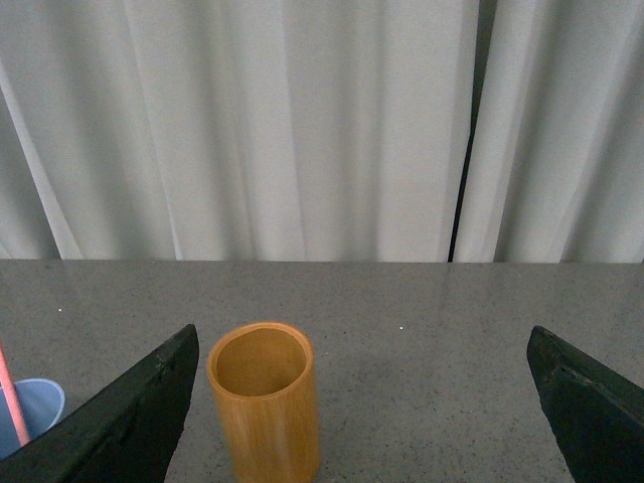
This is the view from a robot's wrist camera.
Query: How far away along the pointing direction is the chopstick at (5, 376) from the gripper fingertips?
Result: About 0.12 metres, forward only.
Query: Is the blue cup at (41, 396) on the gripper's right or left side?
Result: Should be left.
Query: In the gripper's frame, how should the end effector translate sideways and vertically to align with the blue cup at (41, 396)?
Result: Move the gripper 0.23 metres left and 0.19 metres down.
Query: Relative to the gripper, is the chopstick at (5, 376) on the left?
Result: Yes
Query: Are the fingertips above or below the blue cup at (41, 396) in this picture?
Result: The fingertips appear above the blue cup at (41, 396) in the picture.
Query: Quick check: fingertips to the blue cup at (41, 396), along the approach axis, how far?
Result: 0.13 metres or so.
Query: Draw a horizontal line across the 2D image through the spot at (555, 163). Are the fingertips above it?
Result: No.
